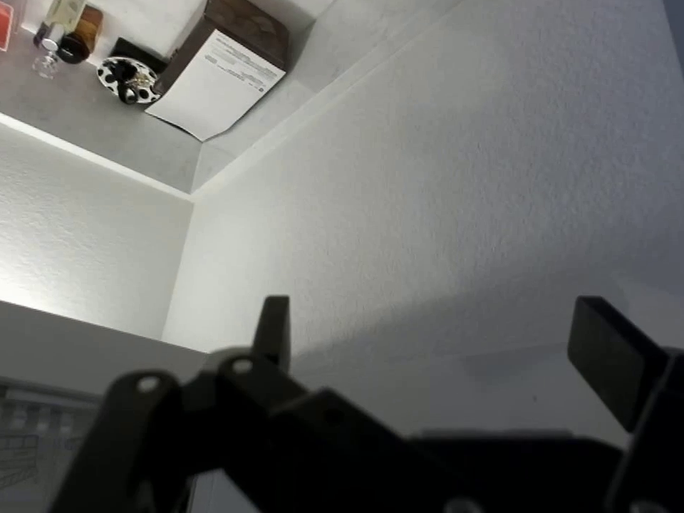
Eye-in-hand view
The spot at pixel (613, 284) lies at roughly 307 mm from the camera.
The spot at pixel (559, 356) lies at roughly 252 mm from the camera.
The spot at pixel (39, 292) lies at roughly 707 mm from the camera.
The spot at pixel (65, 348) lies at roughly 431 mm from the camera.
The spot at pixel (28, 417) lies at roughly 447 mm from the camera.
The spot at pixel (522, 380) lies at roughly 260 mm from the camera.
